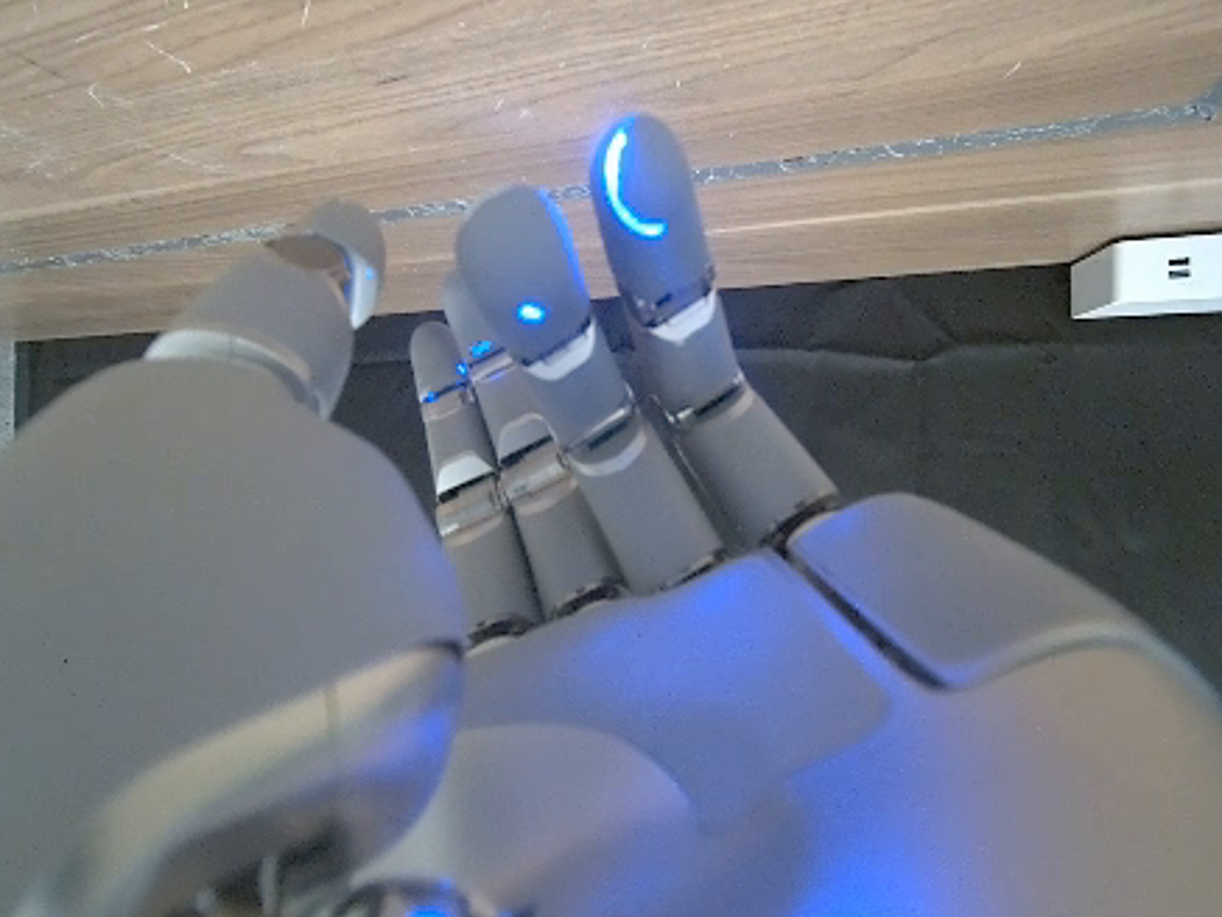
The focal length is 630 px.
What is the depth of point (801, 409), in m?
0.59
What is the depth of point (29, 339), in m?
0.85
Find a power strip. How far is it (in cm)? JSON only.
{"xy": [1206, 264], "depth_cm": 45.9}
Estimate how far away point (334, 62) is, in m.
0.26
